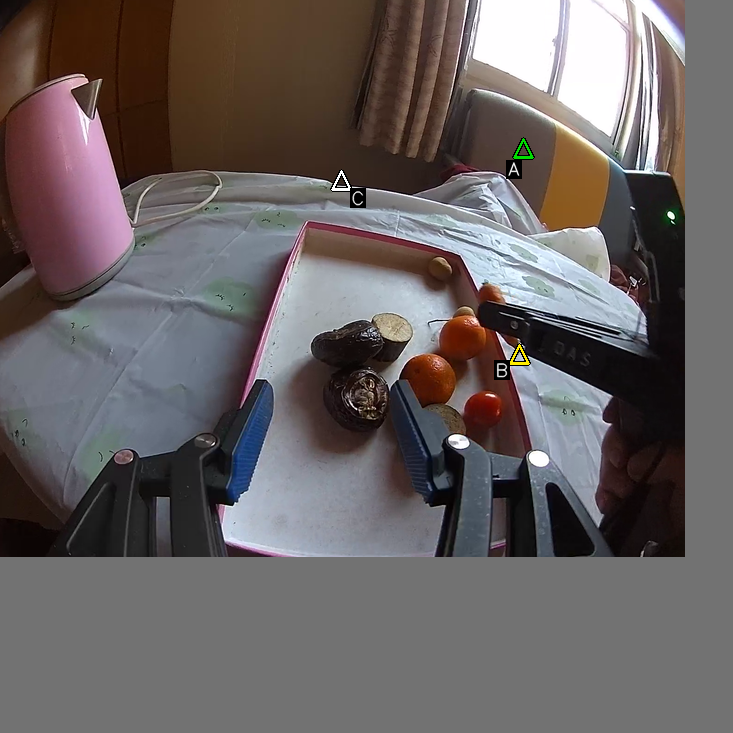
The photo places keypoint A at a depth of eighty-eight centimetres.
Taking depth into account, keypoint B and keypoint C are one hundred twenty-one centimetres apart.
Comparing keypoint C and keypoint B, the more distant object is keypoint C.
